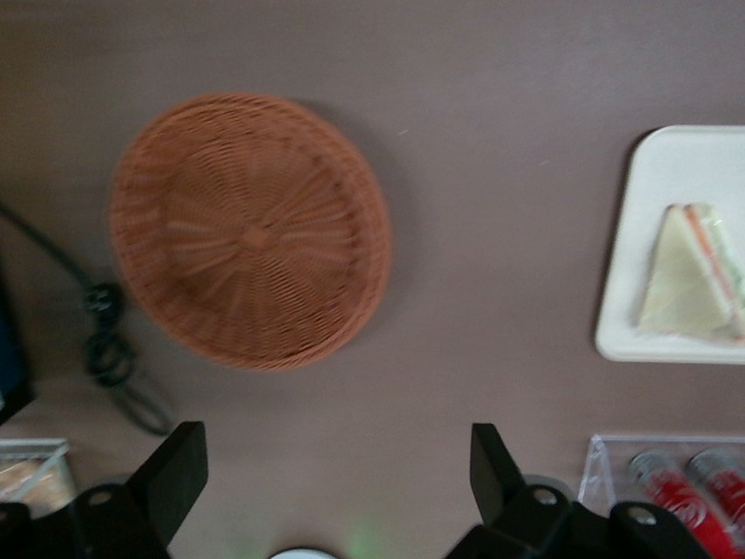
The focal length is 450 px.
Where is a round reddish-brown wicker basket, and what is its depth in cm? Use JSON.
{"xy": [250, 227], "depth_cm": 49.8}
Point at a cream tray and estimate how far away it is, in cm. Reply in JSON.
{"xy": [681, 169], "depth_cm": 46.4}
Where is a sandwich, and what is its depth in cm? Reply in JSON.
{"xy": [686, 281], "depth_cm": 50.4}
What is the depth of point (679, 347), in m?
0.54
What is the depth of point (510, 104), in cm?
45.2
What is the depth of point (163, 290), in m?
0.51
